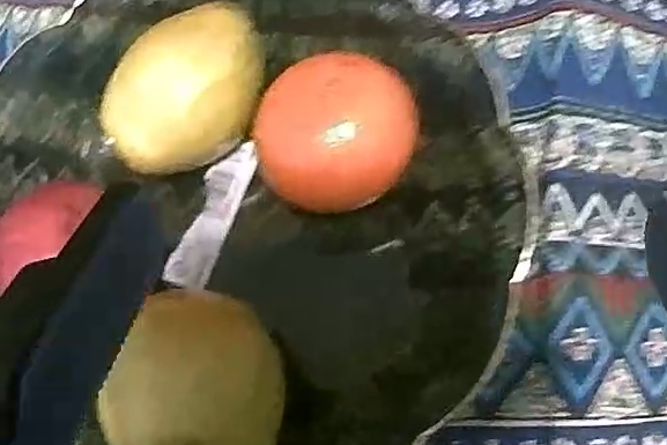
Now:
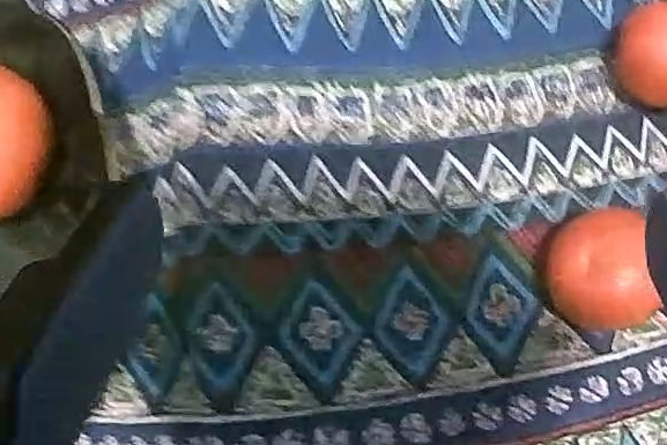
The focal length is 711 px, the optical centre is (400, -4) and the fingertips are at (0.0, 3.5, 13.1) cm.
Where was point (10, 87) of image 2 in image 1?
[387, 82]
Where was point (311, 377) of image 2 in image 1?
[646, 389]
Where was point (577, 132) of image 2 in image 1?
out of view
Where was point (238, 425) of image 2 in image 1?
[585, 429]
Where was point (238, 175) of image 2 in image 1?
[604, 201]
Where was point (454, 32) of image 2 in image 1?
out of view
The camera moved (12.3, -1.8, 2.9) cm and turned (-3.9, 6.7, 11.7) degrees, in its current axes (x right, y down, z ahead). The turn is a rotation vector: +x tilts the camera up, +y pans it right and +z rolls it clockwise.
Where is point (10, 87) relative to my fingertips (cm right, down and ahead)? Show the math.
Same point in image 1: (387, 82)
Lens distortion: too large to triangulate
Depth by eye ≈ 24.9 cm
Right of the camera ≈ -15.4 cm
Down from the camera ≈ 3.6 cm
Offset = (right, down, depth) − fingertips = (-15.4, 3.6, 24.9) − (0.0, 3.5, 13.1) = (-15.4, 0.1, 11.8) cm
Between the fingers? no
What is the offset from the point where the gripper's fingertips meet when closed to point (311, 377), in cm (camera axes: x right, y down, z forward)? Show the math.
Same point in image 1: (646, 389)
Lens distortion: too large to triangulate
Depth by eye ≈ 21.8 cm
Right of the camera ≈ -3.0 cm
Down from the camera ≈ 13.1 cm
Offset = (right, down, depth) − fingertips = (-3.0, 13.1, 21.8) − (0.0, 3.5, 13.1) = (-3.0, 9.6, 8.7) cm
Between the fingers? no
